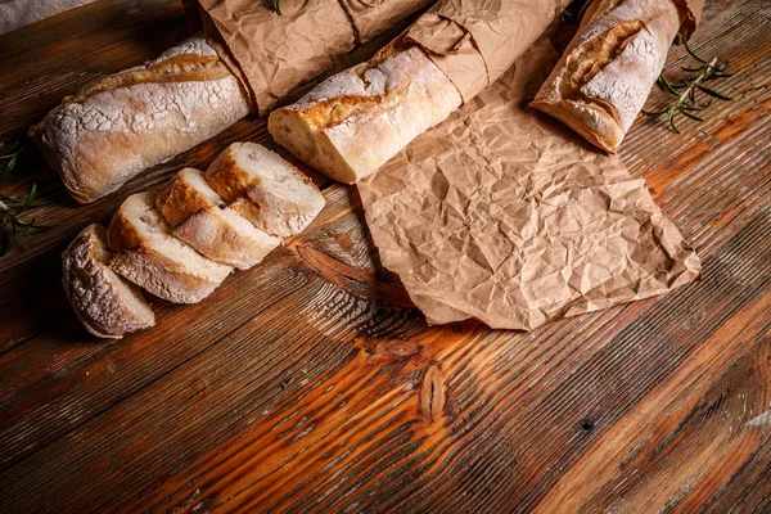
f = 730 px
### So how far is the bread end piece at 365,112 from point 593,425? (in cm)
26.6 centimetres.

### What's the z-distance of the crumpled brown paper at 518,217 from the camera? (in cm)
51.8 centimetres.

### Along the viewing direction, how far away is the whole baguette loaf at 140,118? (in cm)
51.5 centimetres.

### Which one is closer up, point 461,19 or the sliced baguette at 211,222?
The sliced baguette at 211,222.

### Is the separation between the baguette at 180,239 and the camera under 20 centimetres? Answer yes or no.
No.

### What is the depth value of the bread end piece at 365,112? (in cm)
52.7 centimetres.

### What distance separates the whole baguette loaf at 140,118 from the sliced baguette at 211,222? (in cm)
10.7 centimetres.

